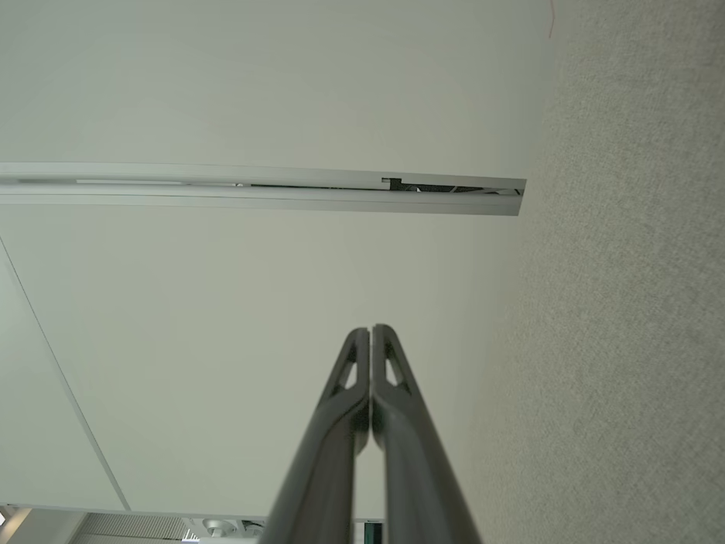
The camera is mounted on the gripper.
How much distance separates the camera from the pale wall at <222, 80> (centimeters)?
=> It's roughly 52.2 centimeters from the lens.
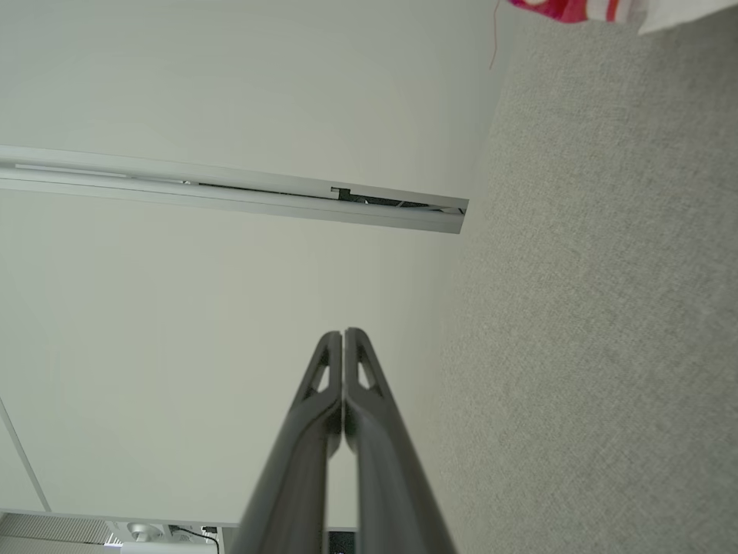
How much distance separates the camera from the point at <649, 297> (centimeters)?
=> It's roughly 16.5 centimeters from the lens.
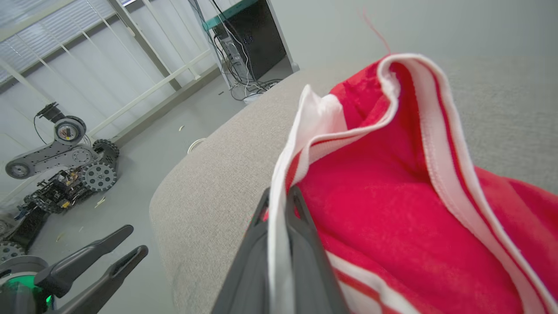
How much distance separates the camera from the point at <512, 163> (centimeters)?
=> It's roughly 15.4 centimeters from the lens.
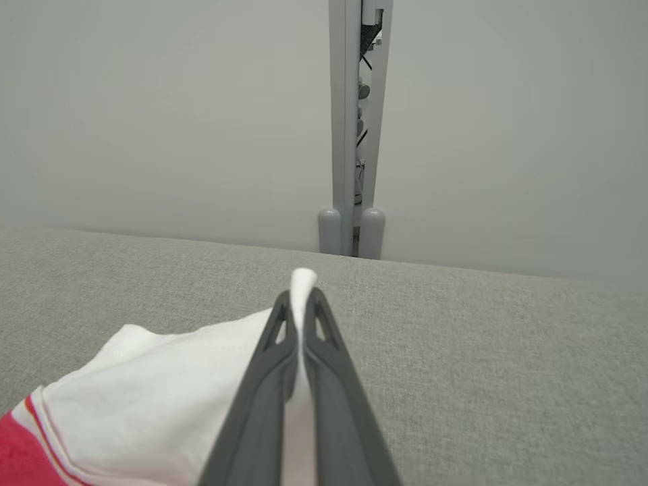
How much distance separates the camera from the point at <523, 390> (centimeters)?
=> It's roughly 18.6 centimeters from the lens.
